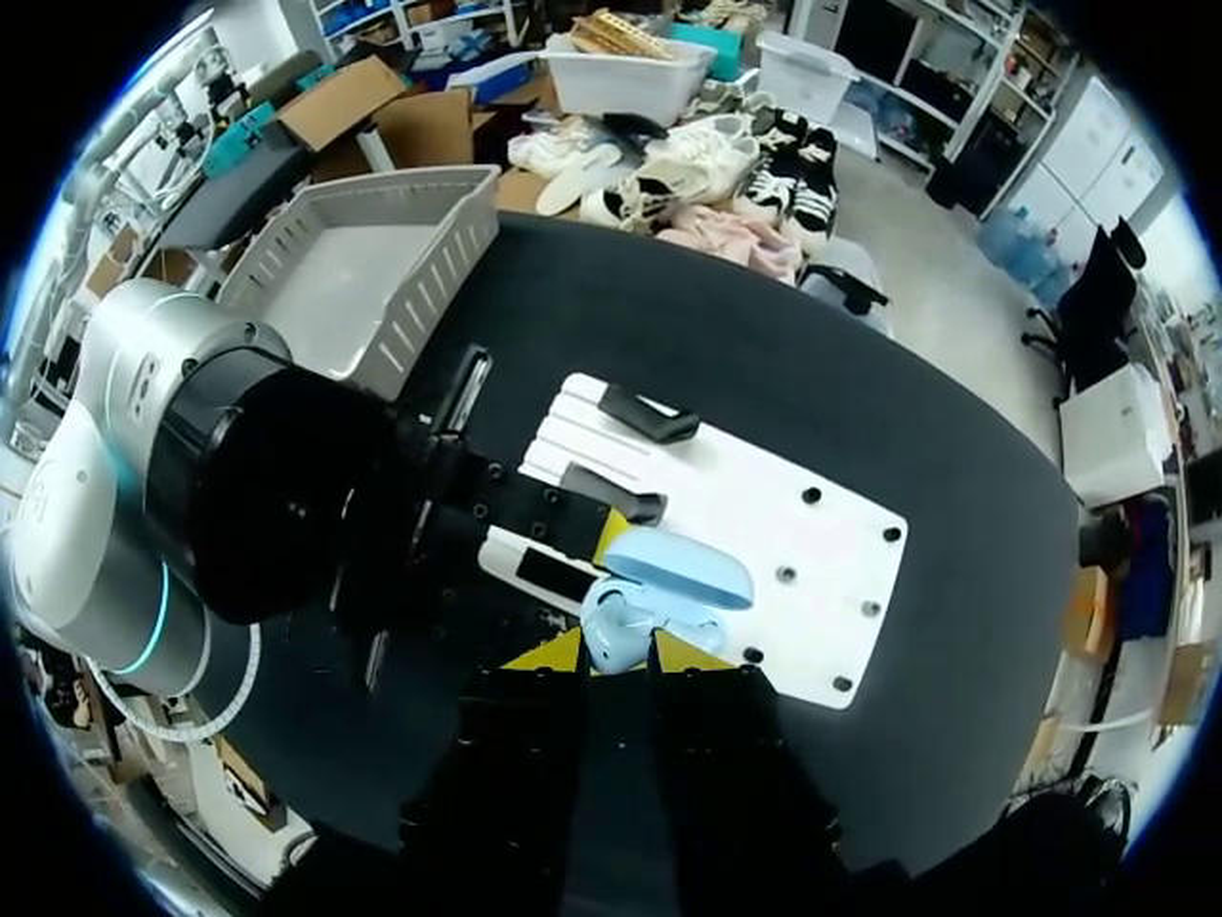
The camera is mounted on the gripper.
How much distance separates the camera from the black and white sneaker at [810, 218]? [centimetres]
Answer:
59.5 cm
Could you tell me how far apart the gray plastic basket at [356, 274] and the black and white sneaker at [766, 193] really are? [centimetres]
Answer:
72.2 cm
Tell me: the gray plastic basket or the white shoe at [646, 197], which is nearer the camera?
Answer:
the gray plastic basket
